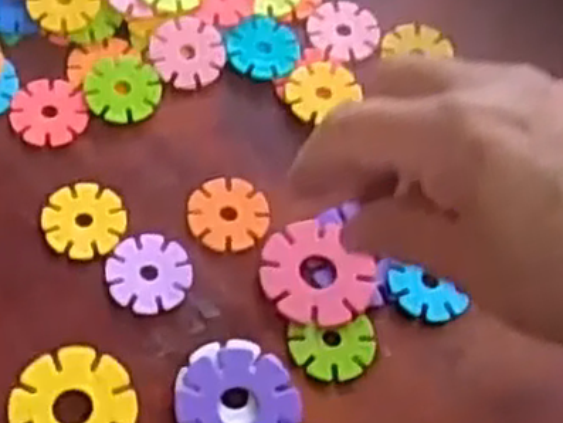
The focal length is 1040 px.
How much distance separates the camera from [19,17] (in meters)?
0.43

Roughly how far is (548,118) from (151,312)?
166 mm

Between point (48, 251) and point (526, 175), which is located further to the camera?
point (48, 251)

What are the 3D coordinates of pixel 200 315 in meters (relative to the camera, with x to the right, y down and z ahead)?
(-0.030, 0.039, 0.388)

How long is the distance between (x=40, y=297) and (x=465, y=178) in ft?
0.57

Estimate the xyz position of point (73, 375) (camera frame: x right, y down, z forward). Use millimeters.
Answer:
(-74, 58, 367)

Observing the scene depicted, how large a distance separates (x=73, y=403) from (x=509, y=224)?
16.9 cm

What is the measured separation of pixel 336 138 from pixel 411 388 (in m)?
0.12

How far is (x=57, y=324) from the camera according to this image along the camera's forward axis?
37.7 cm

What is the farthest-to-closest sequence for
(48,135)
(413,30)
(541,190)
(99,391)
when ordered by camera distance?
1. (413,30)
2. (48,135)
3. (99,391)
4. (541,190)

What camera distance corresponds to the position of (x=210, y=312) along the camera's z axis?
38.9 cm

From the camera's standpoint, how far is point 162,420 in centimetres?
36.4

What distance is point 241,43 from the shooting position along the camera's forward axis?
17.54 inches

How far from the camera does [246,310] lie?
39.0 centimetres

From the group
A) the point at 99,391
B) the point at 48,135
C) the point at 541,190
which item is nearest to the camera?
the point at 541,190

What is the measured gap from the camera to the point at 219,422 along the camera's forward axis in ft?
1.20

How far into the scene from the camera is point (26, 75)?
1.402 feet

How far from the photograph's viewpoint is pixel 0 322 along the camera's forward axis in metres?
0.37

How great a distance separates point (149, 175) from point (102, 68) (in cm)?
5.3

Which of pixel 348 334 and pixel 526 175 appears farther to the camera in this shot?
pixel 348 334

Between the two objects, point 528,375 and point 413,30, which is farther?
point 413,30

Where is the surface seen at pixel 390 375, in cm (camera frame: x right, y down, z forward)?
(3.9, 5.9, 38.7)

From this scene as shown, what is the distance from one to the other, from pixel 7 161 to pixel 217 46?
10.2cm
